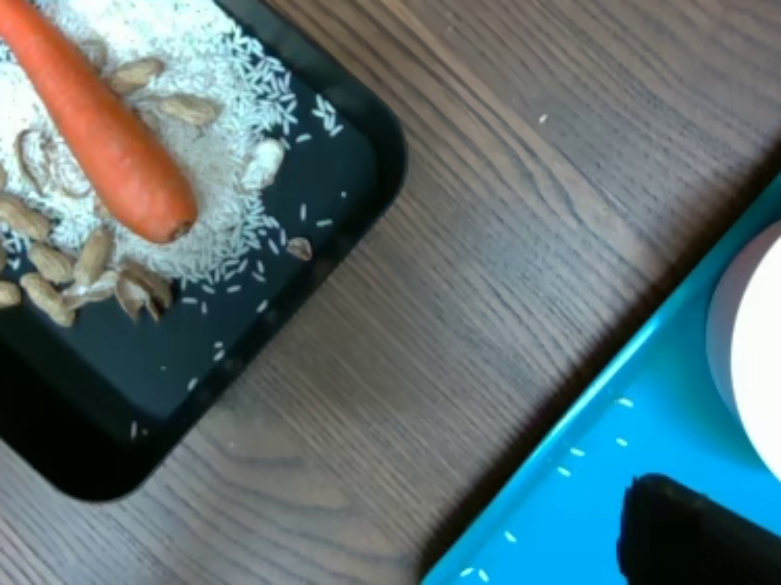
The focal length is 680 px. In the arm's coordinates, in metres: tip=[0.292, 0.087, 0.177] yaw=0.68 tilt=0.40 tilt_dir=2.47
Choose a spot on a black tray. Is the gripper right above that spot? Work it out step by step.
Black tray: at (261, 332)
Going straight down, the gripper lands at: (339, 317)
Gap right in the image ≈ -0.031 m
Gap up in the image ≈ -0.005 m
Image right, in the arm's axes = (cos(yaw), sin(yaw)) = (cos(0.68), sin(0.68)) = (0.778, 0.629)
Image up, in the arm's axes = (-sin(yaw), cos(yaw)) = (-0.629, 0.778)
Move = gap right × image right + gap up × image up = -0.031 × (0.778, 0.629) + (-0.005) × (-0.629, 0.778) = (-0.021, -0.023) m
Target = tip + move = (0.292, 0.087) + (-0.021, -0.023) = (0.271, 0.064) m
Distance to move = √((-0.021)² + (-0.023)²) = 0.031 m
Lined up (within 0.02 m)? 0.031 ≥ 0.02, so no
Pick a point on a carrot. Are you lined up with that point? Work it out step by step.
Carrot: at (82, 103)
Going straight down, the gripper lands at: (339, 317)
Gap right in the image ≈ -0.093 m
Gap up in the image ≈ 0.080 m
Image right, in the arm's axes = (cos(yaw), sin(yaw)) = (cos(0.68), sin(0.68)) = (0.778, 0.629)
Image up, in the arm's axes = (-sin(yaw), cos(yaw)) = (-0.629, 0.778)
Move = gap right × image right + gap up × image up = -0.093 × (0.778, 0.629) + 0.080 × (-0.629, 0.778) = (-0.123, 0.004) m
Target = tip + move = (0.292, 0.087) + (-0.123, 0.004) = (0.169, 0.091) m
Distance to move = √((-0.123)² + 0.004²) = 0.123 m
Lined up (within 0.02 m)? 0.123 ≥ 0.02, so no
